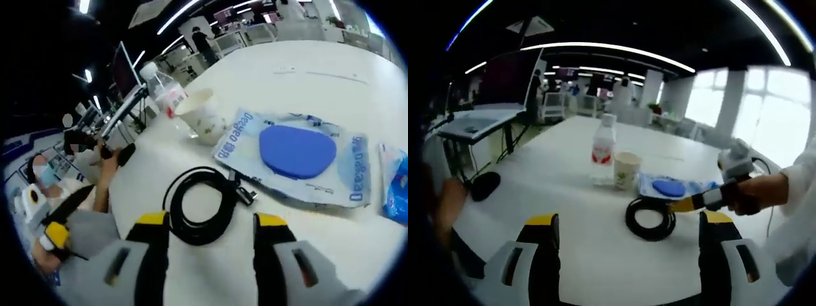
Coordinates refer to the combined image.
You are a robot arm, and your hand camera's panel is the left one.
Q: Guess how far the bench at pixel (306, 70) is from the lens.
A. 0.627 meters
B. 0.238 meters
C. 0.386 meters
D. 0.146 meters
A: B.
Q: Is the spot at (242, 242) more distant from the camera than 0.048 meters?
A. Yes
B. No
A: A.
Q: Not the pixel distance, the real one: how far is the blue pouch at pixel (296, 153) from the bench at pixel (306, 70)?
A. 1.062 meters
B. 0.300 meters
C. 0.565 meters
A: B.
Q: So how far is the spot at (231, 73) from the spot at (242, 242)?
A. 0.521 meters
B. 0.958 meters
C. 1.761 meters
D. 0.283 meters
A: A.
